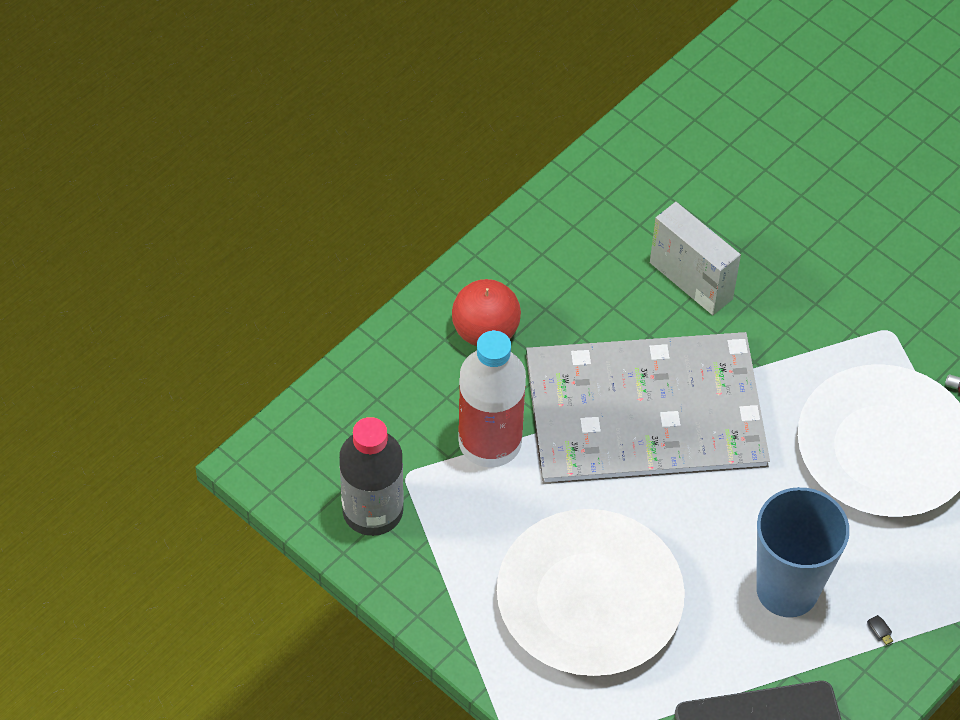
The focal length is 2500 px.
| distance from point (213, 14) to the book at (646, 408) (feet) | 5 |
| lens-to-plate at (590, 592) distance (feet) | 7 |
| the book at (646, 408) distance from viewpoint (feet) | 8 |
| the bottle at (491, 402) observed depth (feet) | 7 |
